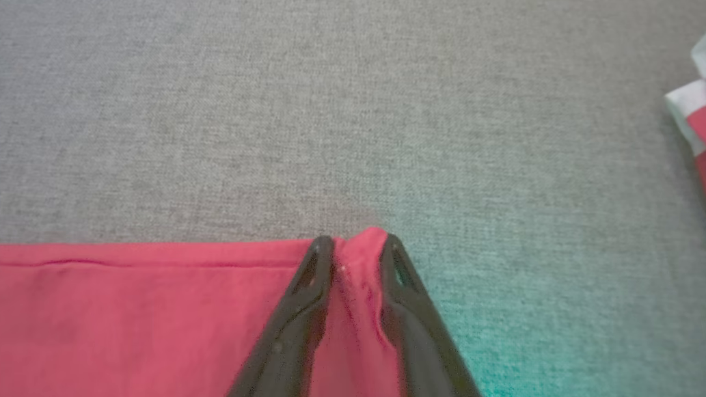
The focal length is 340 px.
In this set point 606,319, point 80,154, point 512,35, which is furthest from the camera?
point 512,35

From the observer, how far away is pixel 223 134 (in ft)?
0.39

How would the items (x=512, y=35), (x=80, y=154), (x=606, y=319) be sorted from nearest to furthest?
(x=606, y=319)
(x=80, y=154)
(x=512, y=35)

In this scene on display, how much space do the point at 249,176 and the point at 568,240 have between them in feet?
0.34

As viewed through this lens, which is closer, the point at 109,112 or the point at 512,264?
the point at 512,264

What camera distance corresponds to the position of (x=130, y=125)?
0.12m

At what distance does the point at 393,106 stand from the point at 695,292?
0.11 metres

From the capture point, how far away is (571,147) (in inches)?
4.57

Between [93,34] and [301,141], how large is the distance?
0.11 m

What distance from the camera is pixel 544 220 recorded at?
0.346ft

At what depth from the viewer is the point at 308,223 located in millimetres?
105

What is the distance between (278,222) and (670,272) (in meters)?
0.12

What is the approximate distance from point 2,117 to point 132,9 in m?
0.07

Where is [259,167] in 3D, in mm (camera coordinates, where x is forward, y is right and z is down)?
(114, -32, -11)

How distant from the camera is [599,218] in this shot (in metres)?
0.11

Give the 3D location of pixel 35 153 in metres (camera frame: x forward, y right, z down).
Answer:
(0.119, -0.115, -0.017)

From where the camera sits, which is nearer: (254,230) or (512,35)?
(254,230)

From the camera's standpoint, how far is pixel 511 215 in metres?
0.11

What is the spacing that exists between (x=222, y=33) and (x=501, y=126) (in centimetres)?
11.7

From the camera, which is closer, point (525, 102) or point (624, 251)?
point (624, 251)

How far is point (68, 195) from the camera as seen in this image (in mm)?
112

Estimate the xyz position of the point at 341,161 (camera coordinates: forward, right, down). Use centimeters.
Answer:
(11.4, -0.4, -1.2)

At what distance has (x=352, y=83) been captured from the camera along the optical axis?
0.13 m
